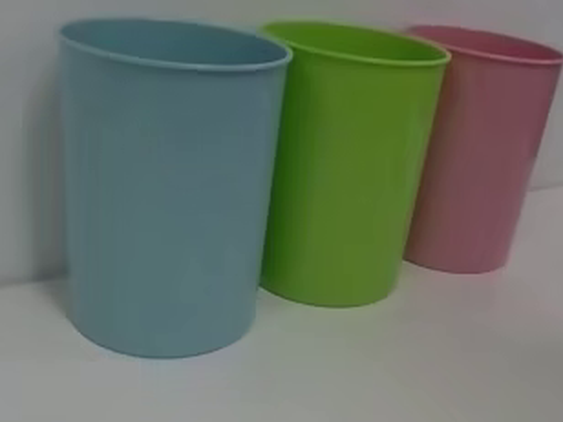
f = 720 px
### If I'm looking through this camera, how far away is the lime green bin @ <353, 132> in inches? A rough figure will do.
Looking through the camera, the lime green bin @ <353, 132> is about 22 inches away.

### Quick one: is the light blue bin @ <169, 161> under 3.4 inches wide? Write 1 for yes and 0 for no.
0

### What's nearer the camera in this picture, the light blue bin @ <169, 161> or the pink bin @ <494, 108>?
Comparing the light blue bin @ <169, 161> and the pink bin @ <494, 108>, the smaller distance from the camera belongs to the light blue bin.

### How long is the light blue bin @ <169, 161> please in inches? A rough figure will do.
The real-world length of the light blue bin @ <169, 161> comes to approximately 10 inches.

